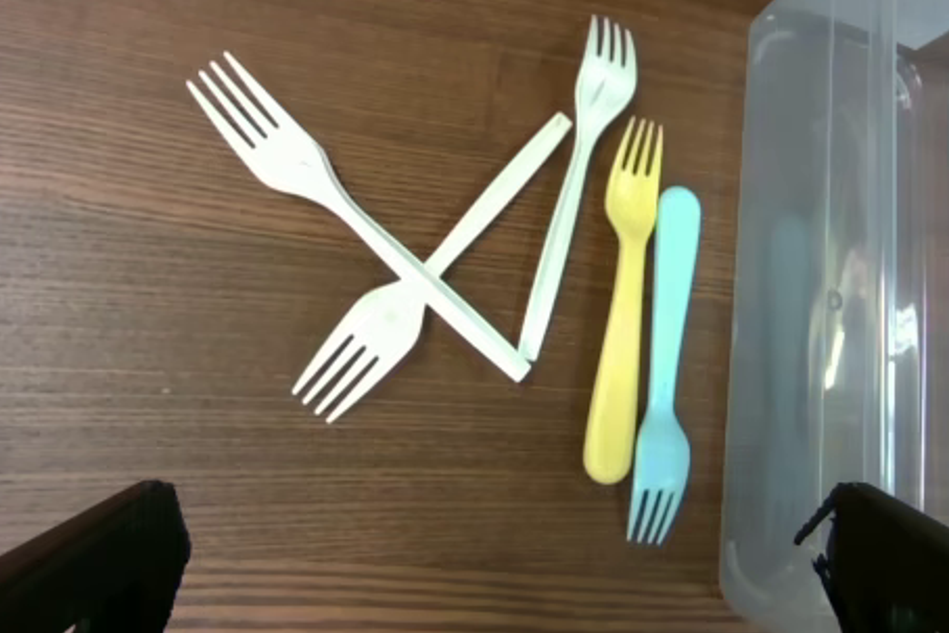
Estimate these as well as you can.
Input: how far to strafe and how far to raise or lower to aim at the white utensil seen at (607, 76)
Use centimetres. Just the number. Positive means right and down.
Output: [4.4, -1.8]
Input: how far ahead of the gripper tips is the white fork seen at (283, 155) along its axis
Use centimetres. Just the number.
Output: 19.0
Input: how far left or right do the fingers have to go to be in line with the light blue fork seen at (663, 443)
Use centimetres. Just the number. Count right as positive.
Output: 6.6
Input: The white fork seen at (283, 155) is on the left or the right of the end effector?
Output: left
Input: In the direction the gripper is pointing, how far off is the white utensil seen at (607, 76), in centimetres? Just the number.
Output: 24.2
Input: Is the yellow fork seen at (636, 172) to the gripper's left or to its right?
Output: right
